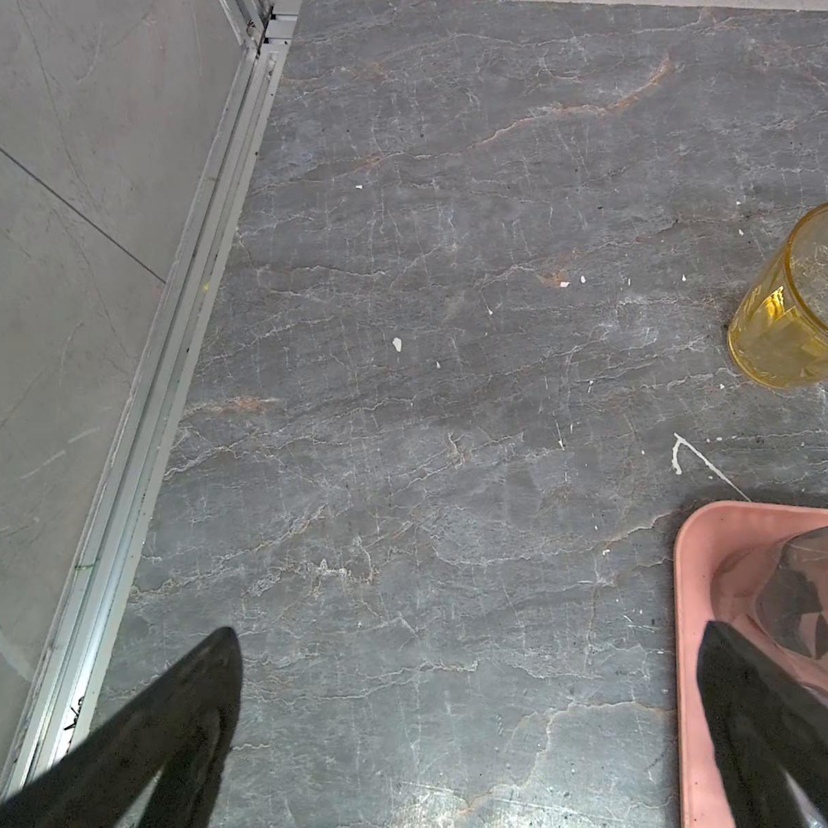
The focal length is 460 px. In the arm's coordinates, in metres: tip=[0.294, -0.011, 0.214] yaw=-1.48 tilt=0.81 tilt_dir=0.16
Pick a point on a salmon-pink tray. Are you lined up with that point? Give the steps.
Salmon-pink tray: at (727, 527)
Where the gripper would land if lowered straight down: (491, 603)
Offset right in the image ≈ 0.146 m
Offset up in the image ≈ 0.040 m
Image right, in the arm's axes = (cos(yaw), sin(yaw)) = (cos(-1.48), sin(-1.48)) = (0.091, -0.996)
Image up, in the arm's axes = (-sin(yaw), cos(yaw)) = (0.996, 0.091)
Move = offset right × image right + offset up × image up = 0.146 × (0.091, -0.996) + 0.040 × (0.996, 0.091) = (0.053, -0.142) m
New position = tip + move = (0.294, -0.011) + (0.053, -0.142) = (0.347, -0.153) m
Length of the move = √(0.053² + (-0.142)²) = 0.152 m
Lined up (within 0.02 m)? 0.152 ≥ 0.02, so no
